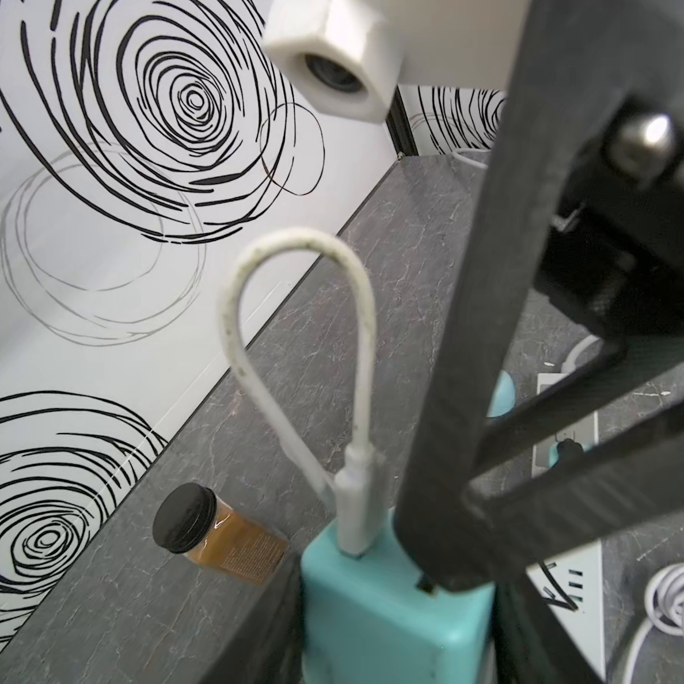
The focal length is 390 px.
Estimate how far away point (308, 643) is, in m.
0.082
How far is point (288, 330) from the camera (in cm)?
52.9
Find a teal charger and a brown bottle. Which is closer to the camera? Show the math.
Teal charger: pixel (389, 632), depth: about 7.0 cm
Brown bottle: pixel (201, 531), depth: about 27.0 cm
Comparison: 7.0 < 27.0
Answer: teal charger
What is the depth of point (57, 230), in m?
0.399
